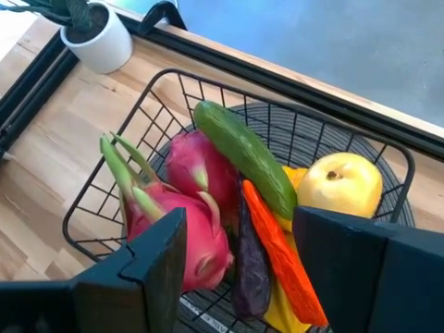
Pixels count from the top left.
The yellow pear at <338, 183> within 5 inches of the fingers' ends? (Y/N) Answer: N
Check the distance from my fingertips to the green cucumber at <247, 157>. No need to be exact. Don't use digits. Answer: Eight inches
